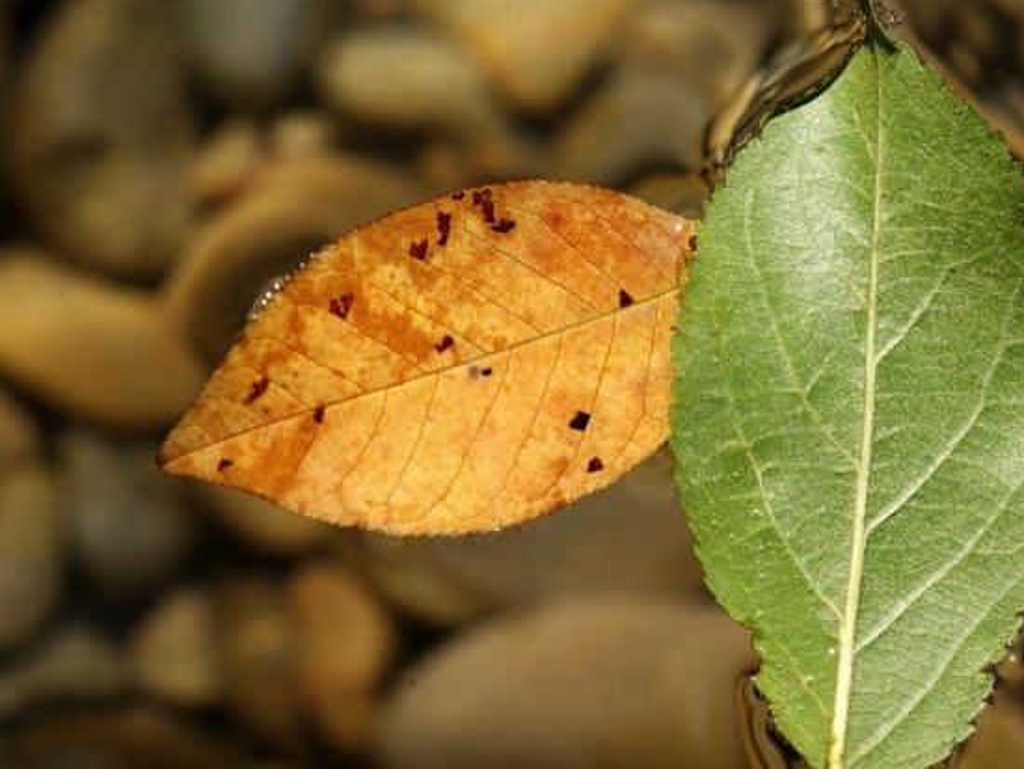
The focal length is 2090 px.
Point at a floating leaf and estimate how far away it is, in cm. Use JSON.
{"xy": [451, 365], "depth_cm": 19.5}
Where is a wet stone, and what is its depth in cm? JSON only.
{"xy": [542, 0], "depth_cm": 21.8}
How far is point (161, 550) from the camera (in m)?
0.218
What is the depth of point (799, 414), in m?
0.184
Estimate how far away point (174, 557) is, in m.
0.219
